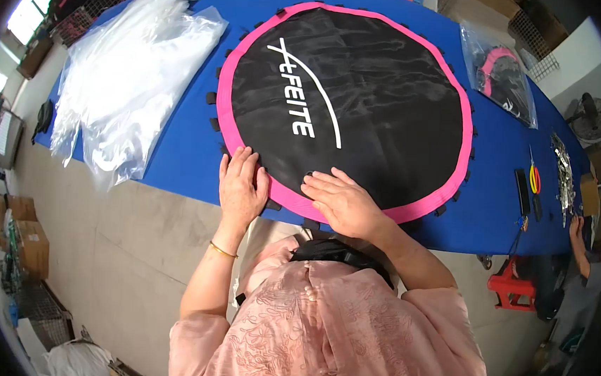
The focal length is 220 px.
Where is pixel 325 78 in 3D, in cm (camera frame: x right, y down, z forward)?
(6.2, -27.3, 49.3)

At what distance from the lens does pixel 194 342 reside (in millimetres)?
238

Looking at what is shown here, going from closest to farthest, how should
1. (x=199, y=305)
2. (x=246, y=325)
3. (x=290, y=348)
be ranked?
(x=290, y=348) < (x=246, y=325) < (x=199, y=305)

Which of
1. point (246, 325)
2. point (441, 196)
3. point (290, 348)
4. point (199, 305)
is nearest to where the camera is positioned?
point (290, 348)

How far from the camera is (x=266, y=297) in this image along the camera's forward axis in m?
0.253

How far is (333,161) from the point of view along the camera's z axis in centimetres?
45.9

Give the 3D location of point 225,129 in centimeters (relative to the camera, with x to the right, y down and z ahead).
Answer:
(-16.9, -13.1, 45.8)

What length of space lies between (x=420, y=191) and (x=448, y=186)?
0.095 m

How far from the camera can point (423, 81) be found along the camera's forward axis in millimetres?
488

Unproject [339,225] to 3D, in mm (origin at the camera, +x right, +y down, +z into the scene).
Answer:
(69, 67, 378)

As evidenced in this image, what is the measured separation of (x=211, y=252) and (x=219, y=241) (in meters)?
0.030

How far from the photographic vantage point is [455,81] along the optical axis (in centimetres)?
50.0

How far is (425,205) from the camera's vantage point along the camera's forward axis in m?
0.434

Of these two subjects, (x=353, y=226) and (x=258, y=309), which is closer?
(x=258, y=309)

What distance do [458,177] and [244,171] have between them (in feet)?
1.720

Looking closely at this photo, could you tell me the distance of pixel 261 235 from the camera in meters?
0.557

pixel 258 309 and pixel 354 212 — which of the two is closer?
pixel 258 309

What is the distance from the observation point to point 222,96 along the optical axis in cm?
47.4

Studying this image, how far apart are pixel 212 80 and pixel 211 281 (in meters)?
0.473

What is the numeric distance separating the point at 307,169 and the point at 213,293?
316mm

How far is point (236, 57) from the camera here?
492 mm

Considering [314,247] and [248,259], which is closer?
[314,247]

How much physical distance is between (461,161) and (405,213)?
251 mm
